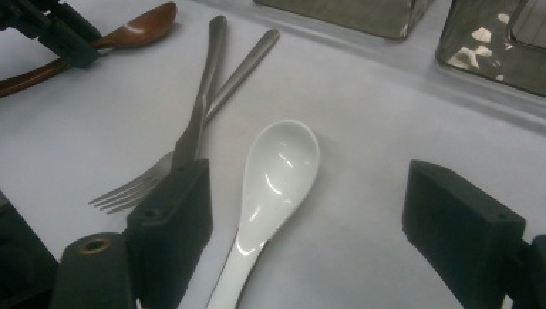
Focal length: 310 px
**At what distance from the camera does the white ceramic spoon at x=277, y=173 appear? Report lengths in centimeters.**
17.4

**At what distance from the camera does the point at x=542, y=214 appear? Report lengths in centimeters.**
15.0

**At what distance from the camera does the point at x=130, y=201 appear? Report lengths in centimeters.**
19.6

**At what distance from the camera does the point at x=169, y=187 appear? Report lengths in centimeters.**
8.3

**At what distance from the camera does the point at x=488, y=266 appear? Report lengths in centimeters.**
6.4

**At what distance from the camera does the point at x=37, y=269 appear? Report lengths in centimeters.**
22.5

